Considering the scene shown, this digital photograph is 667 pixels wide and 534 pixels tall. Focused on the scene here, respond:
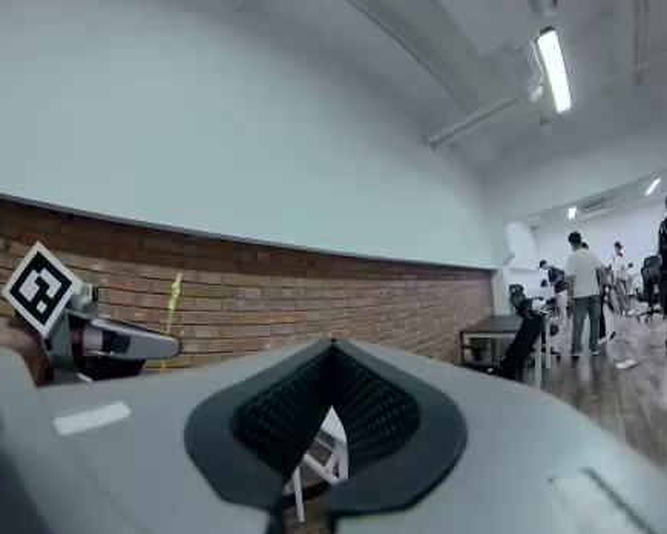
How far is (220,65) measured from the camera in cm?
89.7

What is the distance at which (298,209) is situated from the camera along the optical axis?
1.117 metres

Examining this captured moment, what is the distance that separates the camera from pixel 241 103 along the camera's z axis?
97.1 cm

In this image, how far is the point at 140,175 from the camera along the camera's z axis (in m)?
0.698

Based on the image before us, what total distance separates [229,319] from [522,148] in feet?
13.469

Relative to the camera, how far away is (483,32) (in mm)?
882

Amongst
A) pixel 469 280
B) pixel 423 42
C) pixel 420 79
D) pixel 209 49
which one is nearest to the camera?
pixel 209 49

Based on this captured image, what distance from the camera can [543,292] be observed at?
180.87 inches

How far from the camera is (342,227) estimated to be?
128.0 centimetres

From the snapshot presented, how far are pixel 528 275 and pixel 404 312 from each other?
14.790ft

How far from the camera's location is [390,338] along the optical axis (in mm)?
1598

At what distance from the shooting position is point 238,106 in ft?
3.153

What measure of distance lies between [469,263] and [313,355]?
2.681 m

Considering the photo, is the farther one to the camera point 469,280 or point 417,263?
point 469,280

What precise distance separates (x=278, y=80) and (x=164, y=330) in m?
1.475

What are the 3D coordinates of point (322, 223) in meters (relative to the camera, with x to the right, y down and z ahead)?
(-0.057, -0.229, 1.198)

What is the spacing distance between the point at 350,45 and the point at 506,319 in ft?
11.053

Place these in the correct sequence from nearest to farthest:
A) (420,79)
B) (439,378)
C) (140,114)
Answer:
(439,378)
(140,114)
(420,79)

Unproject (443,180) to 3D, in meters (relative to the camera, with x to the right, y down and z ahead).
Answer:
(1.213, -0.917, 2.254)

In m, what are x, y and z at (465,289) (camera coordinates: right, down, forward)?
(1.512, 0.292, 2.480)

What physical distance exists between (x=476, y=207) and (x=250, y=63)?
3053 mm

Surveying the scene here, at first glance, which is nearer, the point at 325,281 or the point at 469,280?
the point at 325,281

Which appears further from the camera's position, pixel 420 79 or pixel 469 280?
pixel 469 280
